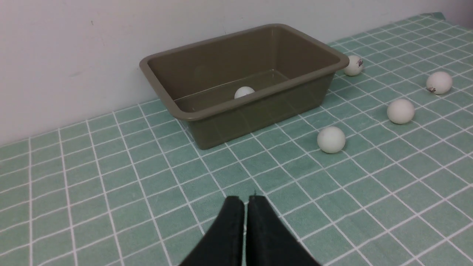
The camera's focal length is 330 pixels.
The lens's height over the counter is 34.7 cm.
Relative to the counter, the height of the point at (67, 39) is 14.8 cm.
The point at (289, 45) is 6.6 cm above the counter.
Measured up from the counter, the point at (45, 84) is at 8.5 cm.
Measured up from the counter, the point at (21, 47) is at 15.4 cm.
